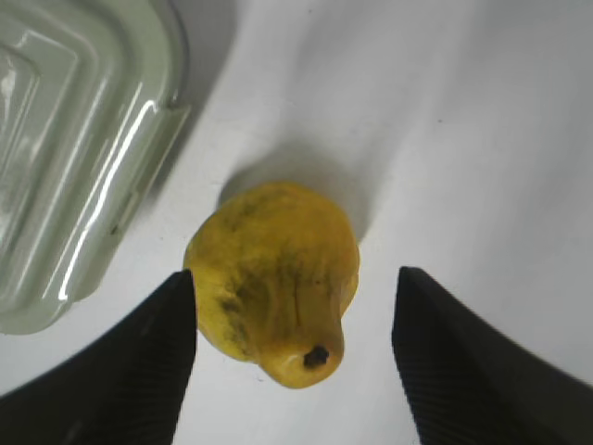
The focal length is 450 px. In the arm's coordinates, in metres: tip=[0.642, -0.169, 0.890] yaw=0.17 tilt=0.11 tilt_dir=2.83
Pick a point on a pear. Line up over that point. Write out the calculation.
Pear: at (274, 278)
Where the gripper would land: (303, 237)
Error right in the image ≈ -0.008 m
Error up in the image ≈ -0.008 m
Image right, in the arm's axes = (cos(yaw), sin(yaw)) = (cos(0.17), sin(0.17)) = (0.986, 0.169)
Image up, in the arm's axes = (-sin(yaw), cos(yaw)) = (-0.169, 0.986)
Move = error right × image right + error up × image up = -0.008 × (0.986, 0.169) + (-0.008) × (-0.169, 0.986) = (-0.007, -0.009) m
New position = tip + move = (0.642, -0.169) + (-0.007, -0.009) = (0.635, -0.178) m
Length of the move = √((-0.007)² + (-0.009)²) = 0.011 m
Lined up before the move (within 0.02 m)? 0.011 < 0.02, so yes
